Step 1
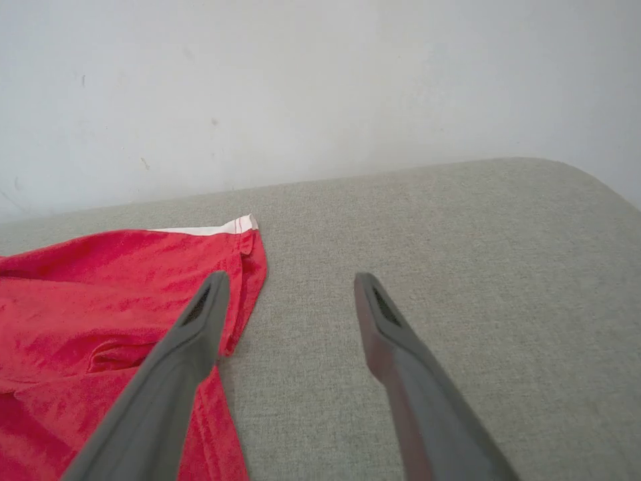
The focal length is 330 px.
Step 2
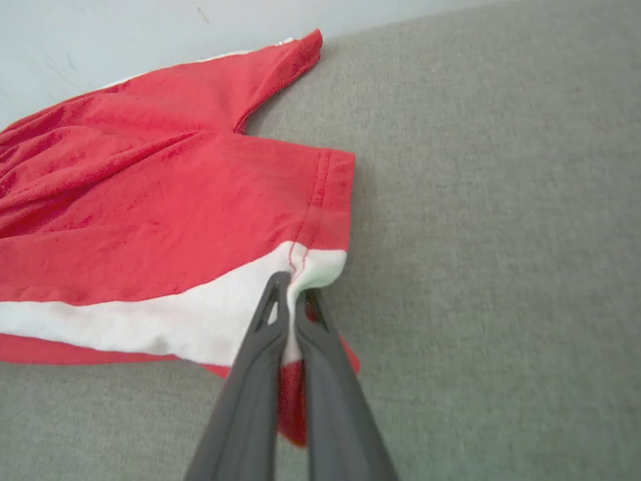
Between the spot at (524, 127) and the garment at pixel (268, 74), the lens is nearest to the spot at (524, 127).
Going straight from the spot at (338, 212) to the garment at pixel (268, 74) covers 0.14m.
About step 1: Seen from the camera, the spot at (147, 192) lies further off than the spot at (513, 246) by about 0.24m.
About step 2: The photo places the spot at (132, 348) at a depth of 0.15m.
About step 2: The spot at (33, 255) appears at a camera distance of 0.19m.
